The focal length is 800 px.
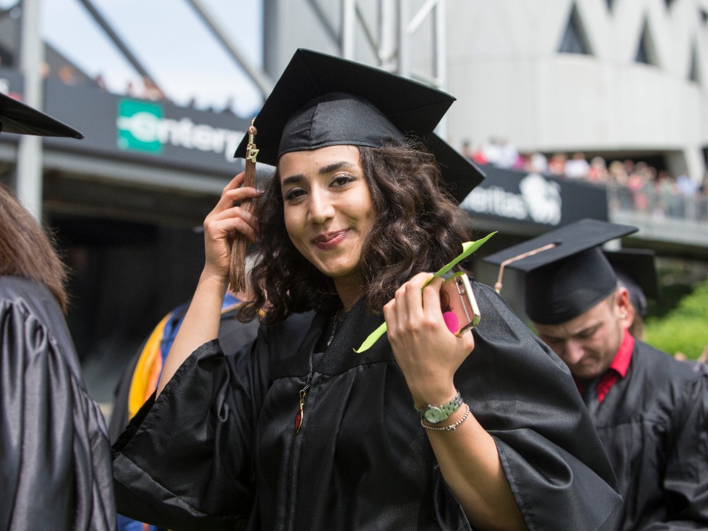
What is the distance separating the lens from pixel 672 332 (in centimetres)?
1424

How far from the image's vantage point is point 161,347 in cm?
340

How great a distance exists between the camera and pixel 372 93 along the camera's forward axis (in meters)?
2.10

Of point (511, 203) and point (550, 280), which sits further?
point (511, 203)

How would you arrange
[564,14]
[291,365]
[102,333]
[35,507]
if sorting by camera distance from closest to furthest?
1. [35,507]
2. [291,365]
3. [102,333]
4. [564,14]

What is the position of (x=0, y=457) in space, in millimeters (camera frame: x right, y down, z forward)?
(-733, 399, 1669)

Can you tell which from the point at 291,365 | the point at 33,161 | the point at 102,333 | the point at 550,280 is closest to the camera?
the point at 291,365

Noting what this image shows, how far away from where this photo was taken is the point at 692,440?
8.78 feet

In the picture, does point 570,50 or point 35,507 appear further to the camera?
point 570,50

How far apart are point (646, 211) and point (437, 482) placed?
1894 centimetres

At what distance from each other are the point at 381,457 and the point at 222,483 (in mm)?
558

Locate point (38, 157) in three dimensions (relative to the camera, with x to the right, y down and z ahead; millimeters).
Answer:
(-3789, -1293, 9666)

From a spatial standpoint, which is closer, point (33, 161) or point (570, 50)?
point (33, 161)

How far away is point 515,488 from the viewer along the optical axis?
1.60 metres

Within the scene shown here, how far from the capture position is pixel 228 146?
11.6 m

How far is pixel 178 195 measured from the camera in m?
13.9

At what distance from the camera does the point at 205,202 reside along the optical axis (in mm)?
14495

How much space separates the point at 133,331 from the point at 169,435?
17.5m

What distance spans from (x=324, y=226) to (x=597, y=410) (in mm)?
1459

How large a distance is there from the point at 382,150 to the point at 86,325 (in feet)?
63.4

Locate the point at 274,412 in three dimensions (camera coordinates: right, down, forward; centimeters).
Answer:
(-20, 37, 204)

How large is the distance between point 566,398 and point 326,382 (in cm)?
57

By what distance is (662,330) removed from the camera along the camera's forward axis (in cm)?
1501
